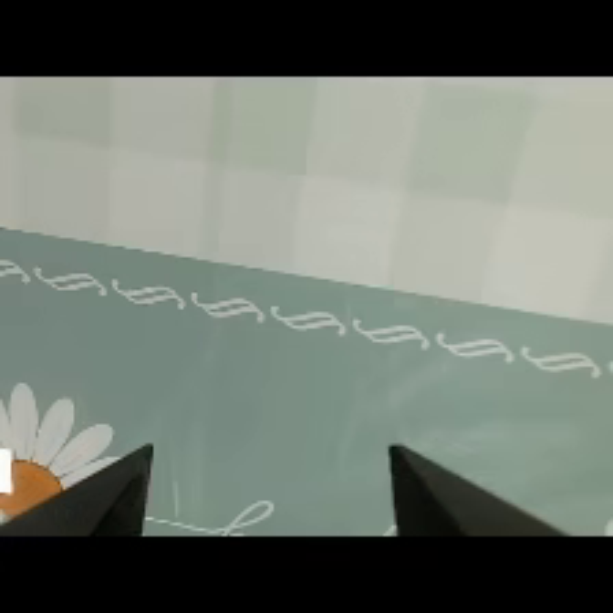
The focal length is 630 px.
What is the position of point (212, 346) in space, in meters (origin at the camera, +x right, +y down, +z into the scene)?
(-0.026, 0.003, 0.298)

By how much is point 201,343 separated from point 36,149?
4.41 inches

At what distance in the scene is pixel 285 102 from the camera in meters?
0.26

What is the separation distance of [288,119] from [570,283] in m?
0.14

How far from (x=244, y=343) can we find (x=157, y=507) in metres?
0.11

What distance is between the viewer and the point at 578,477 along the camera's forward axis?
11.78 inches

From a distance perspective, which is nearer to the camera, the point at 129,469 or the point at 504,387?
the point at 129,469

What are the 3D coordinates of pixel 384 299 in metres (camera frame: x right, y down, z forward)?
(0.053, -0.018, 0.279)

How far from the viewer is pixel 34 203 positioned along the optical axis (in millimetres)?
283

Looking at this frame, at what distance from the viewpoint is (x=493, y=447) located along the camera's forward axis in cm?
30.0

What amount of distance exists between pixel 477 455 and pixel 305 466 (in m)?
0.08

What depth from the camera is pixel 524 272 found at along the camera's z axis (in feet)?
0.87

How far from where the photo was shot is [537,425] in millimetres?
293

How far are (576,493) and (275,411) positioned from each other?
150mm

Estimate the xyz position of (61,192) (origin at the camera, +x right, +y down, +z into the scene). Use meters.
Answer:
(-0.091, -0.066, 0.280)

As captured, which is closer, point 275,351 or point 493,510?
point 493,510

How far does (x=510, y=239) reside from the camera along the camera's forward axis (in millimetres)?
262

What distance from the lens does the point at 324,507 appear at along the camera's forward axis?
0.32m

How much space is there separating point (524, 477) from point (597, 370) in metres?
0.06

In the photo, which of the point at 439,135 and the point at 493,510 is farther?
the point at 439,135

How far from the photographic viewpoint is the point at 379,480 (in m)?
0.31
